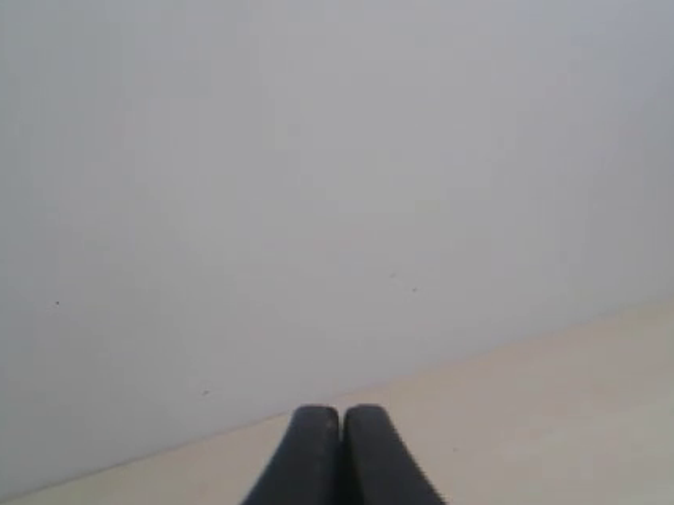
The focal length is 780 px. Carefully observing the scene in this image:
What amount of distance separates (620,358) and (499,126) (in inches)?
8.39

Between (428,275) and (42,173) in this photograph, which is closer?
(42,173)

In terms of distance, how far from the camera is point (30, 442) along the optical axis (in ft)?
2.18

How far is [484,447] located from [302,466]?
0.50 metres

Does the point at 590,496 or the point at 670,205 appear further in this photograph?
the point at 670,205

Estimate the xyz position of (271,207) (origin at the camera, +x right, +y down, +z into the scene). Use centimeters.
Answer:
(-5.0, -3.5, 59.6)

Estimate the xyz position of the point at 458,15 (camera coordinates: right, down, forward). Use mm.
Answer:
(85, -167, 550)

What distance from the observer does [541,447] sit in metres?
0.55

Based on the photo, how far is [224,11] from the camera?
52.2 centimetres

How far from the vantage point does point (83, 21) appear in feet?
1.68

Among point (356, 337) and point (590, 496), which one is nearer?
point (590, 496)

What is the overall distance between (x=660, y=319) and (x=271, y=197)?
352 millimetres

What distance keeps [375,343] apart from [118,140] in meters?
0.27

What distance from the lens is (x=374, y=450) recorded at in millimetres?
101

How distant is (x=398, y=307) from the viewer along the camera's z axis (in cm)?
65.7

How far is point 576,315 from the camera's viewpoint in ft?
2.25

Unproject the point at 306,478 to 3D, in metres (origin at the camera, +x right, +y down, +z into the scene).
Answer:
(-0.004, 0.027, 0.093)

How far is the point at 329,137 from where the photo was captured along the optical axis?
578 millimetres

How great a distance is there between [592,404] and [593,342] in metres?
0.10

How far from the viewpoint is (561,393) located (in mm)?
610

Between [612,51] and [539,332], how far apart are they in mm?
245
